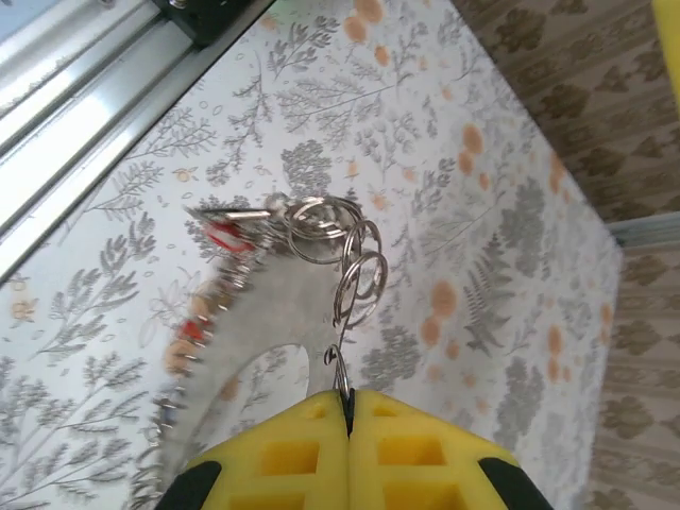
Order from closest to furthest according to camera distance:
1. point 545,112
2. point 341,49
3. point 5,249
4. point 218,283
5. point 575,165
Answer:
point 5,249 < point 218,283 < point 341,49 < point 545,112 < point 575,165

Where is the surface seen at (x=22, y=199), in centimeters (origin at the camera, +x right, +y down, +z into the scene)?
(-19.4, -3.4, 24.8)

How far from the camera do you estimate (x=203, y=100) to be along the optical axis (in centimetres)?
32.3

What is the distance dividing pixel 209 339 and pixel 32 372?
0.10m

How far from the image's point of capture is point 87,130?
27.4 centimetres

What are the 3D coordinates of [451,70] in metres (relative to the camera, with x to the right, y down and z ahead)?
(0.137, -0.233, 0.523)

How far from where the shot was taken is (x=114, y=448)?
0.846ft

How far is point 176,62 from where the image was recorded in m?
0.32

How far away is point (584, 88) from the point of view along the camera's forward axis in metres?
0.64

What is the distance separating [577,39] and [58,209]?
0.68m

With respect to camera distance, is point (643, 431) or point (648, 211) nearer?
point (643, 431)

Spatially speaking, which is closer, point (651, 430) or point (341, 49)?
point (341, 49)

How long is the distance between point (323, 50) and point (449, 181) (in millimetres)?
204

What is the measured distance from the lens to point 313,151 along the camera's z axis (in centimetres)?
38.0

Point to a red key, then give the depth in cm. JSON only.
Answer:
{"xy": [223, 236], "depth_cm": 31.9}

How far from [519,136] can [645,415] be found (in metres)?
0.47

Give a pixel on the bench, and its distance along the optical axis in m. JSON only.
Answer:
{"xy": [446, 159], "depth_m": 0.493}

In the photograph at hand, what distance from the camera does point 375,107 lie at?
0.43 metres

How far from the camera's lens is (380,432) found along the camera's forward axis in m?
0.07

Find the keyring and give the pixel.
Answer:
(260, 303)
